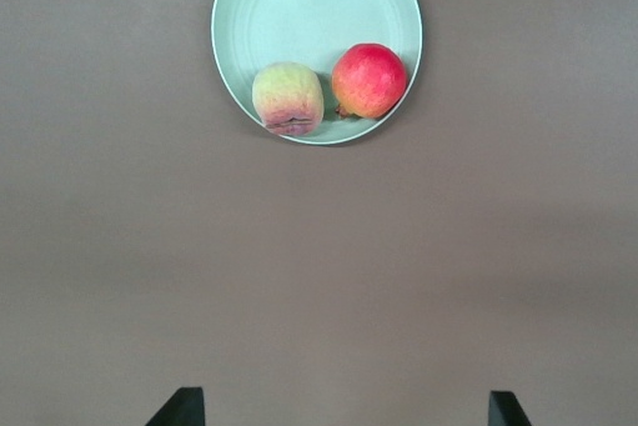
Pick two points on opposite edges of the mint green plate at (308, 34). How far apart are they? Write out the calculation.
Physical size ≈ 22.6 cm
Opposite edges: (212, 34), (421, 34)
Size in pixels = 421 - 212 = 209 px
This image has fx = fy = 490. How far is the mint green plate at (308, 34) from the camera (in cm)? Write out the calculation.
Depth = focal length * physical size / size in pixels = 490 * 22.6 / 209 = 53.0 cm
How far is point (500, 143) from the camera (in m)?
0.575
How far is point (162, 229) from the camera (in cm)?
60.1
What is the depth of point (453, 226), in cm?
60.2
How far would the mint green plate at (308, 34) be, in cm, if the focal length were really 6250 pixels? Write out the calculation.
Depth = focal length * physical size / size in pixels = 6250 * 22.6 / 209 = 675.8 cm
